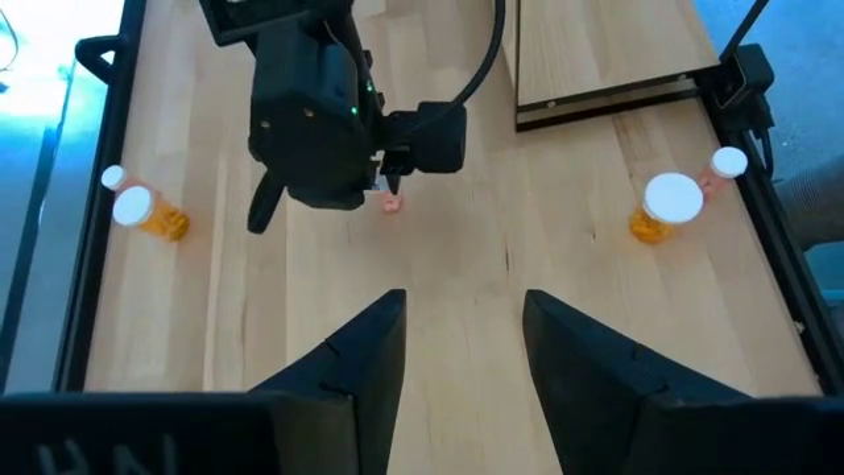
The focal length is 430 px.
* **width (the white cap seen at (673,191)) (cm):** 4.5
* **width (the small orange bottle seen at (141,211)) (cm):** 4.4
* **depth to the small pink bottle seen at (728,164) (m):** 0.362
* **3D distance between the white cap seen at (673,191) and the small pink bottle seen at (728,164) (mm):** 56
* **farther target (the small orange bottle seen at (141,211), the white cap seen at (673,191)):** small orange bottle
